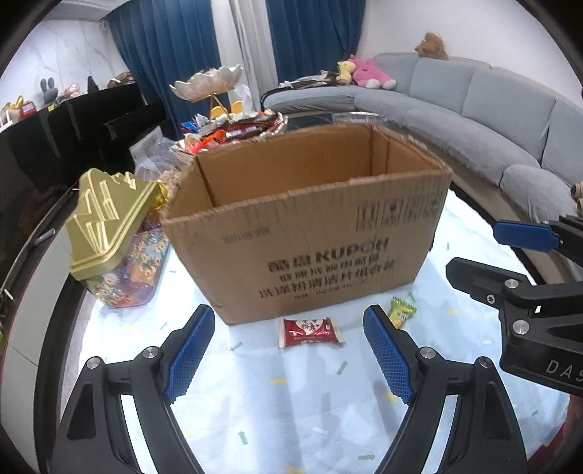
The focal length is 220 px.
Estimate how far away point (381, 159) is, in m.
0.25
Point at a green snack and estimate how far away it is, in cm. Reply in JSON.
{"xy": [401, 310], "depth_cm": 21.2}
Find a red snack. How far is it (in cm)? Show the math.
Pixel: (302, 331)
Edge pixels: (279, 333), (337, 329)
Size in pixels = √((337 − 279)² + (333 − 329)²) = 58 px
Real size ≈ 5.9 cm
Distance from the camera = focal length × real size ÷ size in pixels = 220 × 5.9 ÷ 58 = 22.4 cm
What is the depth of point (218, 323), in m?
0.24
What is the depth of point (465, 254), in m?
0.26
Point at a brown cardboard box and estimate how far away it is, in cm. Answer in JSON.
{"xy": [304, 219], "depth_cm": 14.9}
